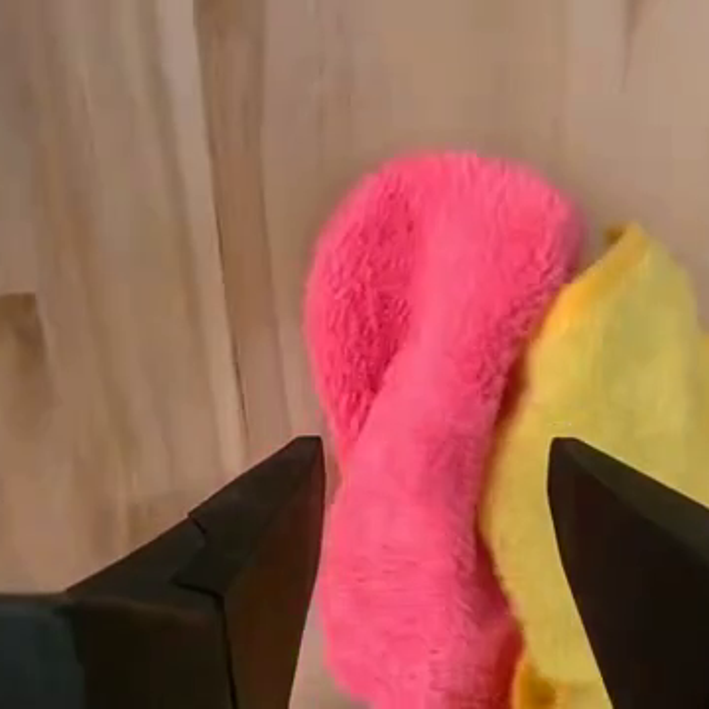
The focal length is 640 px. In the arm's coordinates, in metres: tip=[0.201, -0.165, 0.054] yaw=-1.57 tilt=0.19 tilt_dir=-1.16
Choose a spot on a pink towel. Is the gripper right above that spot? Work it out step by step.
Pink towel: at (422, 396)
Going straight down, the gripper lands at: (407, 409)
Offset right in the image: about 0.004 m
Offset up in the image: about 0.003 m
Image right, in the arm's axes = (cos(yaw), sin(yaw)) = (cos(-1.57), sin(-1.57)) = (0.001, -1.000)
Image up, in the arm's axes = (-sin(yaw), cos(yaw)) = (1.000, 0.001)
Move = offset right * image right + offset up * image up = 0.004 * (0.001, -1.000) + 0.003 * (1.000, 0.001) = (0.003, -0.004) m
Target = tip + move = (0.201, -0.165) + (0.003, -0.004) = (0.204, -0.169) m
Length of the move = sqrt(0.003^2 + (-0.004)^2) = 0.005 m
Lined up (within 0.02 m)? 0.005 < 0.02, so yes
